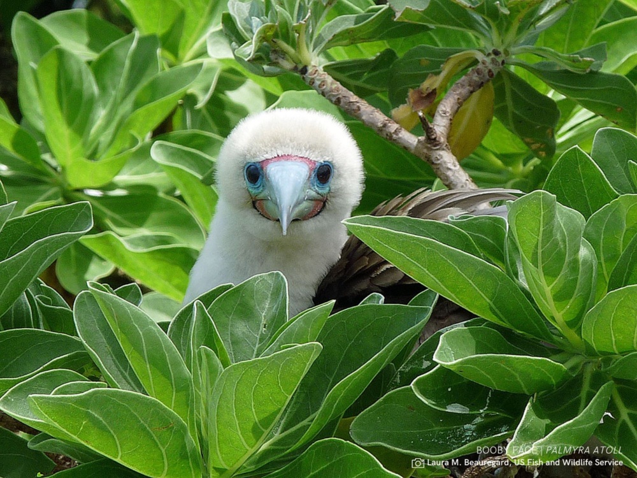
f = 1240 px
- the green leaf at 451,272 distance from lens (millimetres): 645
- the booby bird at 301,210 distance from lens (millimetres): 920
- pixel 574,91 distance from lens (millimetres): 846
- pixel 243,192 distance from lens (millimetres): 946
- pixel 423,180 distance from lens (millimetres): 977
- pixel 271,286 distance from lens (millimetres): 690
